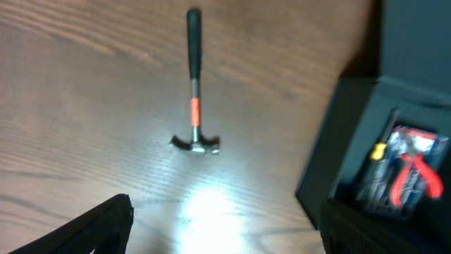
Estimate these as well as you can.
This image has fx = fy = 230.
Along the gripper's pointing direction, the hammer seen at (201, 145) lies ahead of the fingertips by twenty centimetres.
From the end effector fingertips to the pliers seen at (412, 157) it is thirty-four centimetres.
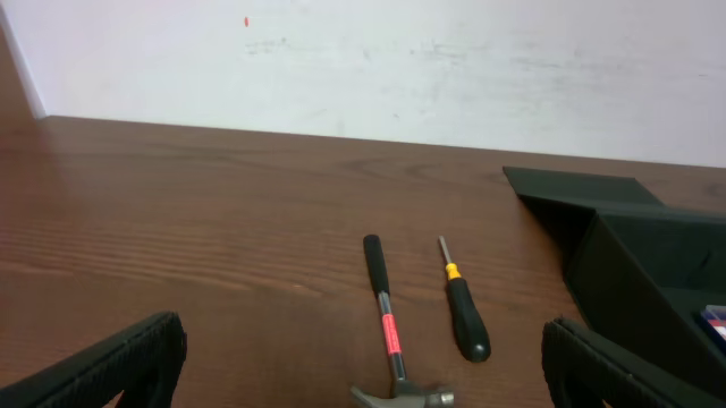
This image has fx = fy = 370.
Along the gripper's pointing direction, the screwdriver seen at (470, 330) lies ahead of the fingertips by fourteen centimetres.
